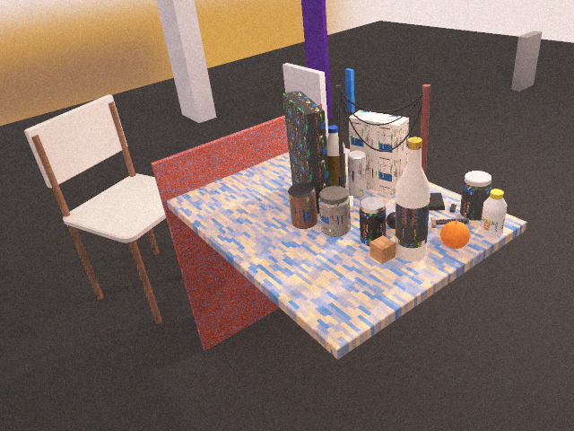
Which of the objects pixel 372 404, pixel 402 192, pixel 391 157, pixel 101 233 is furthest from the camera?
pixel 101 233

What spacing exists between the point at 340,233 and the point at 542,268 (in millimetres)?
1308

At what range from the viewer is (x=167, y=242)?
2.607 metres

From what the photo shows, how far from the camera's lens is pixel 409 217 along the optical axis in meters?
1.099

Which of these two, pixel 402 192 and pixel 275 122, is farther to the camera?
pixel 275 122

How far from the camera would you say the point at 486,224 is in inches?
47.41

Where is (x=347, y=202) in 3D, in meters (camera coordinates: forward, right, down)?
(1.241, 0.157, -0.034)

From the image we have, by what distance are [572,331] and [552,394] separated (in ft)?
1.076

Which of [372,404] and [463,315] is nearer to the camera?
[372,404]

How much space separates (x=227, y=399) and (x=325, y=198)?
35.38 inches

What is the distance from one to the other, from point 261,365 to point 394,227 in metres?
0.860

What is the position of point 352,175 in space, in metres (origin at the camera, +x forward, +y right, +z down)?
(1.407, 0.193, -0.117)

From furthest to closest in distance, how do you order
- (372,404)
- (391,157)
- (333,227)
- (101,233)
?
(101,233), (372,404), (391,157), (333,227)

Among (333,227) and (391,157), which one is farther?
(391,157)

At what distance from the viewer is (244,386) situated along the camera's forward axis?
1747 millimetres

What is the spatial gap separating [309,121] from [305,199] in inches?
8.05

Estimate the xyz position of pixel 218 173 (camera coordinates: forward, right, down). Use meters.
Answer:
(1.634, -0.234, -0.142)

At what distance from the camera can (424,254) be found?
1.167 metres

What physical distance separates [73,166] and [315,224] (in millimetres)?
1204

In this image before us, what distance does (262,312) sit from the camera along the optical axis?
2.026 metres

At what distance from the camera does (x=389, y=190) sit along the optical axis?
1436 mm

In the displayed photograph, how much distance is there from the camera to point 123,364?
190.0cm

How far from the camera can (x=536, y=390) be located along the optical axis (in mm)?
1609
